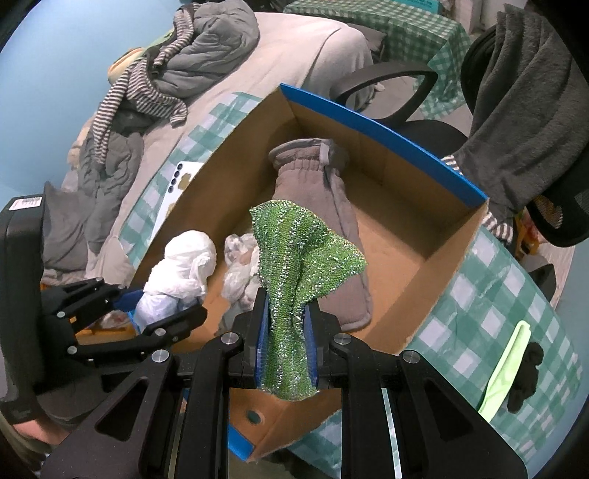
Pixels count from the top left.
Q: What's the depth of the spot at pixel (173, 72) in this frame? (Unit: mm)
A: 684 millimetres
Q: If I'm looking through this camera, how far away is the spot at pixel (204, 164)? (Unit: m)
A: 0.206 metres
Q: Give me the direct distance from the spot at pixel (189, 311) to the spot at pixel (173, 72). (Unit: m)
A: 1.015 metres
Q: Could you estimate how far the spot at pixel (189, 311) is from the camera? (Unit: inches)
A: 5.8 inches
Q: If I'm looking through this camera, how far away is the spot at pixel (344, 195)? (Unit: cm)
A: 23.7 centimetres
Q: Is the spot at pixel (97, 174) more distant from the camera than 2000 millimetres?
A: no
